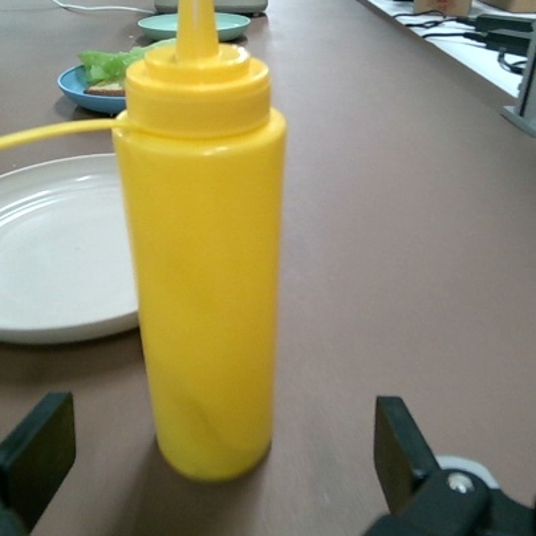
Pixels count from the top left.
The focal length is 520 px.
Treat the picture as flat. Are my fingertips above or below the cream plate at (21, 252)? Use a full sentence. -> The fingertips appear below the cream plate at (21, 252) in the picture.
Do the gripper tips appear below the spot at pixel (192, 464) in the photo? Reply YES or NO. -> NO.
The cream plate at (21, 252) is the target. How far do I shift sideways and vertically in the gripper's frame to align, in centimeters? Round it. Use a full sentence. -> To line the gripper up with the cream plate at (21, 252) in its own frame, it should move 14 cm left and 2 cm up.
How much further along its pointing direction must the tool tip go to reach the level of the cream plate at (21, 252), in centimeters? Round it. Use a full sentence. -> The cream plate at (21, 252) lies ahead of the gripper tips, along the gripper axis, by 15 cm.
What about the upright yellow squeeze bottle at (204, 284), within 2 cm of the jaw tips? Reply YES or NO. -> NO.
